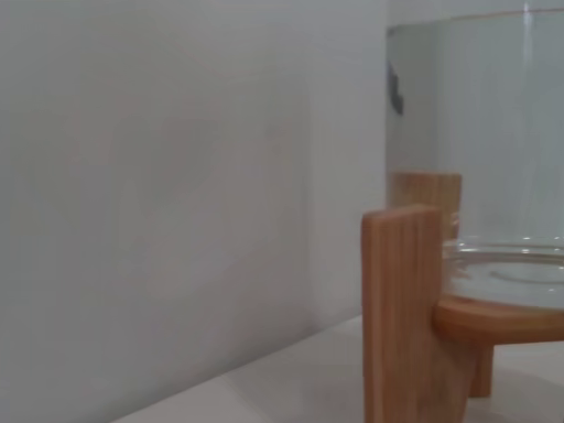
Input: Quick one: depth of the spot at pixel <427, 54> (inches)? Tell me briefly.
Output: That's 12 in.
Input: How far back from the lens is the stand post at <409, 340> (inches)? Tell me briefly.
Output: The camera is 11 in from the stand post at <409, 340>.
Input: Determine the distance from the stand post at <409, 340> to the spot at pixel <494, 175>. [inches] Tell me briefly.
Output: Estimated: 3 in.
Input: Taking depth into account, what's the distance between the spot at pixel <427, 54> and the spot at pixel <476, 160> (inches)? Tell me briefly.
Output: I get 2 in.
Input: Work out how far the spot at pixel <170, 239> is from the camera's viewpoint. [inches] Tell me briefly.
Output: Its depth is about 17 in.
